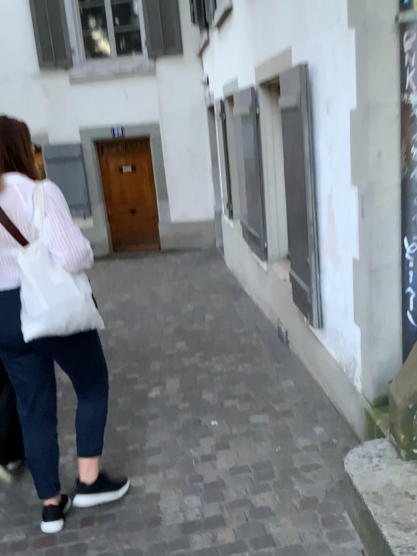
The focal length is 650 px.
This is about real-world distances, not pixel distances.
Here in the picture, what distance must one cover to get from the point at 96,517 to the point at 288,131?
8.06ft

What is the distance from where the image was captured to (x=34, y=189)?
2.46 m

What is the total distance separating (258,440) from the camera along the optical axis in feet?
10.9

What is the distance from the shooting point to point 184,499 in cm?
283

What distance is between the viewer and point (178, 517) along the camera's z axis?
269 cm

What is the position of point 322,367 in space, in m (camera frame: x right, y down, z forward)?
(0.66, 0.52, 3.76)

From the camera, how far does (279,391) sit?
399 centimetres

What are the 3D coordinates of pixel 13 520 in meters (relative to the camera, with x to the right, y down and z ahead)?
(-0.86, 1.07, 2.83)

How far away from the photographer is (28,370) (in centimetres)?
261

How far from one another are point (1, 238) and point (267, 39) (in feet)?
8.74

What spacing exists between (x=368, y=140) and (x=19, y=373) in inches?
67.6

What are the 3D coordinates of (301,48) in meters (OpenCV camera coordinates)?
(0.49, -1.21, 3.49)

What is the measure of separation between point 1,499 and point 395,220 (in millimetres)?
2217

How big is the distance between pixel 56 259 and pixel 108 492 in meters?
1.14

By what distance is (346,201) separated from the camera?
299 cm

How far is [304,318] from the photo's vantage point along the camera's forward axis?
3.89 metres

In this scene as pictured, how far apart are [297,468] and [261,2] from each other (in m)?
3.10

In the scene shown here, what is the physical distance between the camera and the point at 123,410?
4047 mm
